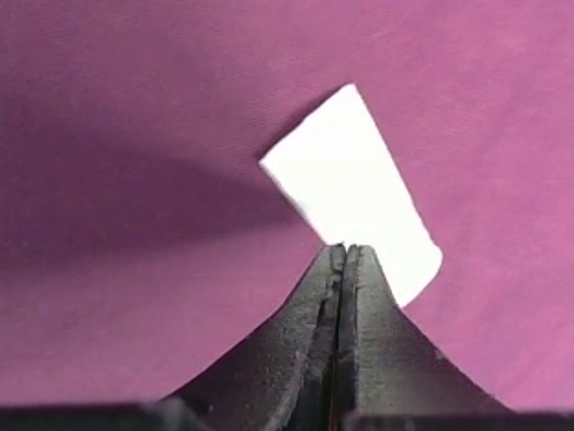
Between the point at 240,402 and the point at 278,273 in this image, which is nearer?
the point at 240,402

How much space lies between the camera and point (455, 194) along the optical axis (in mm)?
179

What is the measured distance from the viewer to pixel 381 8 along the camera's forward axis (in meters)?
0.135

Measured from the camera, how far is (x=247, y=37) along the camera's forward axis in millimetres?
127

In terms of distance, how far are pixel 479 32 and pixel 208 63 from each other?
6.1cm

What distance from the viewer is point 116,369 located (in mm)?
163

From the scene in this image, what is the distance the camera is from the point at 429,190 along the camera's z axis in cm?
17.4

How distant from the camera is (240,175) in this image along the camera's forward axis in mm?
145

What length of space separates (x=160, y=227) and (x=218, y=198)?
0.012m

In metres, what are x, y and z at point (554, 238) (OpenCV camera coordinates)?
(0.082, 0.007, 0.214)

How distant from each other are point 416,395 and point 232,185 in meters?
0.077

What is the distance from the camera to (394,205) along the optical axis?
0.556 feet

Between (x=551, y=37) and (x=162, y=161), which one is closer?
(x=162, y=161)

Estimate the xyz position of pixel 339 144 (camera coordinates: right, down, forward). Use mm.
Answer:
(11, -15, 150)

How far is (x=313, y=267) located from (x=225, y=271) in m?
0.035

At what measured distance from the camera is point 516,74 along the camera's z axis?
0.163 metres

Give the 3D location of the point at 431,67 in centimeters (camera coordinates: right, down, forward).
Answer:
(3.1, -3.2, 15.0)

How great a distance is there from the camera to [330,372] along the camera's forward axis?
0.289ft

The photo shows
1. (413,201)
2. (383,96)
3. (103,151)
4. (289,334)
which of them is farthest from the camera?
(413,201)

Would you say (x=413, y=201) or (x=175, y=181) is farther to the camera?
(x=413, y=201)

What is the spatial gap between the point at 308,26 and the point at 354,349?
6.4cm

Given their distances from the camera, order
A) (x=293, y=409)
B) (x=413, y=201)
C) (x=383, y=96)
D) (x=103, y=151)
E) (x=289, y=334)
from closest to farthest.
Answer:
(x=293, y=409) < (x=289, y=334) < (x=103, y=151) < (x=383, y=96) < (x=413, y=201)

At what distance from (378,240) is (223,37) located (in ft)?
0.226
